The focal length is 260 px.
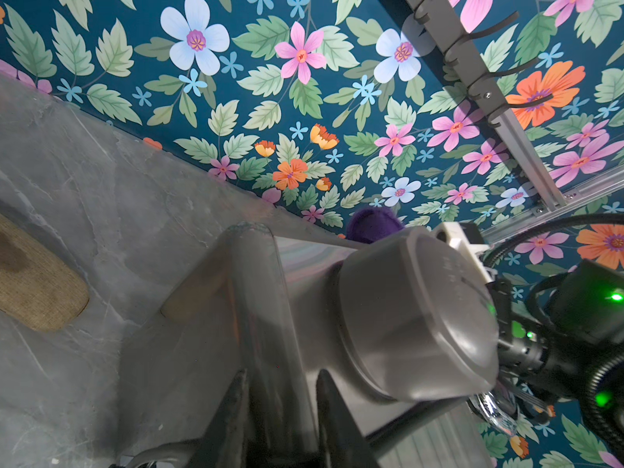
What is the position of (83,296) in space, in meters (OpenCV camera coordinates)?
(-0.238, 0.061, 0.249)

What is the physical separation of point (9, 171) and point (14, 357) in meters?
0.195

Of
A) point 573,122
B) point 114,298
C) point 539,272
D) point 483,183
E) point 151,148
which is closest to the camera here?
point 114,298

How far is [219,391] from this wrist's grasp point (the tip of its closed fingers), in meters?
0.037

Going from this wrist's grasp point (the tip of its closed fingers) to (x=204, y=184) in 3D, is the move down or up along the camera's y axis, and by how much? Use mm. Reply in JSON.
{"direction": "up", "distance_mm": 134}

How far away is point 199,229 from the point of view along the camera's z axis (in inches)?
15.94

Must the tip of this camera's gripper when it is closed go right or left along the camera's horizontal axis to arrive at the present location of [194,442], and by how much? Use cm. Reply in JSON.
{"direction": "left", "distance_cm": 4.3}

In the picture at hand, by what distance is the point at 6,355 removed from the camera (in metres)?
0.208

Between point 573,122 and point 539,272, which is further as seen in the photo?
point 539,272

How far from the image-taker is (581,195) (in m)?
0.691

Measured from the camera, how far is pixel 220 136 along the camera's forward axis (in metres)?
0.465

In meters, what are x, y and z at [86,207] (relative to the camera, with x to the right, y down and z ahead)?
(-0.286, -0.031, 0.303)

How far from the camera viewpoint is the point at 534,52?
1.394 ft

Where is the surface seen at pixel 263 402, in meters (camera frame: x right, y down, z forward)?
(-0.018, 0.056, 0.091)

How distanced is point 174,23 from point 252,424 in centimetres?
43.8

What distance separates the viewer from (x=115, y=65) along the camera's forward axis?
35.3 centimetres

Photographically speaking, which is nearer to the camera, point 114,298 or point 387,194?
point 114,298

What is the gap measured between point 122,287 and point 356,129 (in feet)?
1.442

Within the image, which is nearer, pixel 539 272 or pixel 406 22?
pixel 406 22

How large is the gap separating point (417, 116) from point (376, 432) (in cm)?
48.7

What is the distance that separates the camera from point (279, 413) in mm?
88

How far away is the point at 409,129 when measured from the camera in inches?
20.11

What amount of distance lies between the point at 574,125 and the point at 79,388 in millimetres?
849

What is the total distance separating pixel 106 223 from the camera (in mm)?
312

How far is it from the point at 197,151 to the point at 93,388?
375mm

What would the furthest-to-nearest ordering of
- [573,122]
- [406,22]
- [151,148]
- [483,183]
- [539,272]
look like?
1. [539,272]
2. [483,183]
3. [573,122]
4. [151,148]
5. [406,22]

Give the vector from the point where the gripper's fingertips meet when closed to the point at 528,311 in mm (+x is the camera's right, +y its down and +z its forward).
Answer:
(213, 18, 176)
